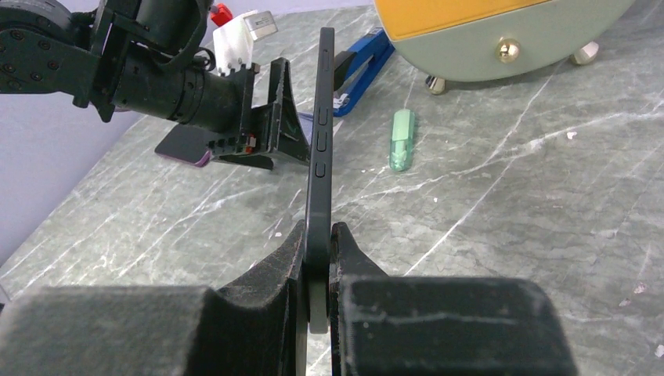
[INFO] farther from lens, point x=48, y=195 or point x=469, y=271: point x=48, y=195
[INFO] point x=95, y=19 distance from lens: 0.257 m
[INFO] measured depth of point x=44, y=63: 0.237 m
